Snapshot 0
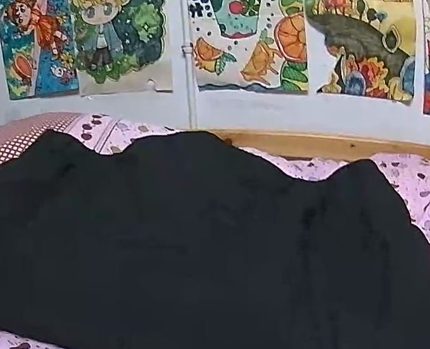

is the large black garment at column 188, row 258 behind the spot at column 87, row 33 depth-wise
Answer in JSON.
{"estimate": false}
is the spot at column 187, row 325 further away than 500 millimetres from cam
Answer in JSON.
{"estimate": false}
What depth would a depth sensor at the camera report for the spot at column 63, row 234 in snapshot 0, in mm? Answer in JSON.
{"estimate_mm": 321}
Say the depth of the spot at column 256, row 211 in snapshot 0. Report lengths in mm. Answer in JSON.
{"estimate_mm": 357}
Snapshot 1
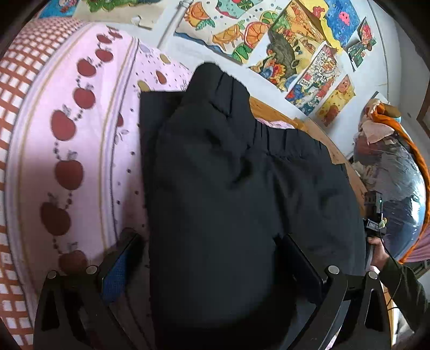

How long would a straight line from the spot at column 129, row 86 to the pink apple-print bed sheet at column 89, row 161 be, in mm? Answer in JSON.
{"estimate_mm": 76}
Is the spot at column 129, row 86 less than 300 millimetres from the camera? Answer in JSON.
{"estimate": true}
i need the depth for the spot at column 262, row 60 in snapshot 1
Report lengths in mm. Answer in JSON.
{"estimate_mm": 447}
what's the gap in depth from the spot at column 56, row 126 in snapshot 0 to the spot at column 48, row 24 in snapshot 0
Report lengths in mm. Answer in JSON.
{"estimate_mm": 306}
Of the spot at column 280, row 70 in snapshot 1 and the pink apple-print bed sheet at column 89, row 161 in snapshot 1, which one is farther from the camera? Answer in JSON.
{"estimate": "spot at column 280, row 70 in snapshot 1"}
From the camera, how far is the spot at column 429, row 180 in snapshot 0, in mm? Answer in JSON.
{"estimate_mm": 602}
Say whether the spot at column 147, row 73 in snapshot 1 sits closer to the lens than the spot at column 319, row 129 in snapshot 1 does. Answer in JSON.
{"estimate": true}
